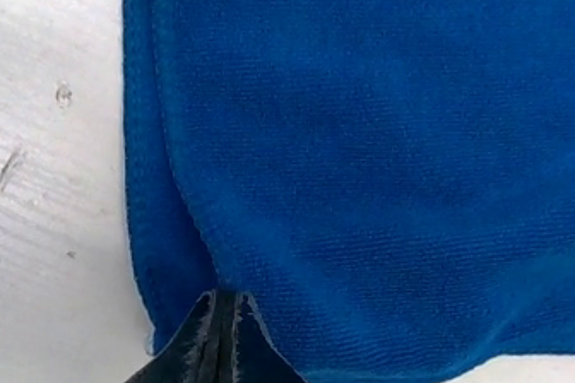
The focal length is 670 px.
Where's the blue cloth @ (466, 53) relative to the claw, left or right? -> From what I can see, right.
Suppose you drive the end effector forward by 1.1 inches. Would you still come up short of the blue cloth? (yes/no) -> Yes.
